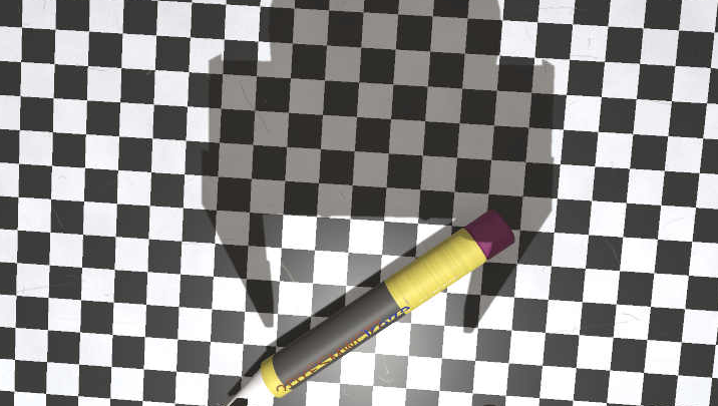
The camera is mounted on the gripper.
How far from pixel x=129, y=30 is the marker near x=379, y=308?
~16 cm

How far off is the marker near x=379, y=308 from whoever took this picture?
~17 cm

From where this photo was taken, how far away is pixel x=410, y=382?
~18 cm

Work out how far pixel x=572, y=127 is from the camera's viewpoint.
~18 cm

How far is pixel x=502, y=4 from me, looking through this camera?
~17 cm

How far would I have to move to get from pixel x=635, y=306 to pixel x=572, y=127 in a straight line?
~8 cm

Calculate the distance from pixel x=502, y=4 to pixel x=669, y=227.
~12 cm

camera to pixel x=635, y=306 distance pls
~18 cm

